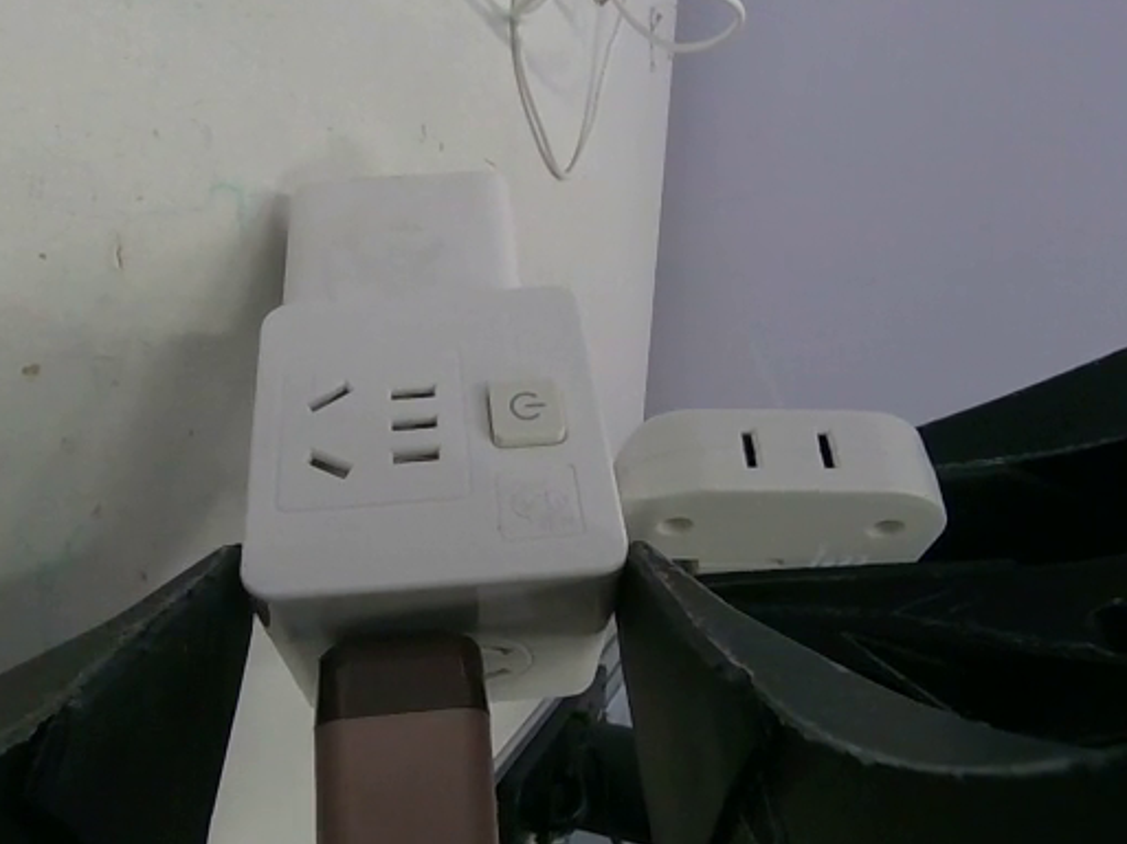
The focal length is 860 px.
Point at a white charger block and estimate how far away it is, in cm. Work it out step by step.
Pixel: (398, 240)
Edges: (289, 244), (515, 228)
Size in pixels = √((515 − 289)² + (244 − 228)²) = 227 px
True size ≈ 5.1 cm
Depth = focal length × true size ÷ size in pixels = 860 × 5.1 ÷ 227 = 19.3 cm
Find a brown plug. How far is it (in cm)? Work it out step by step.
Pixel: (403, 805)
Edges: (317, 788), (493, 786)
Size in pixels = √((493 − 317)² + (788 − 786)²) = 176 px
True size ≈ 2.5 cm
Depth = focal length × true size ÷ size in pixels = 860 × 2.5 ÷ 176 = 12.2 cm
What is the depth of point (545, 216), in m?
0.418
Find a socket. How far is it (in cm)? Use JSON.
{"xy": [425, 453], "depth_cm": 13.9}
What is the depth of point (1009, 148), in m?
0.677
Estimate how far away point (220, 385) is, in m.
0.197
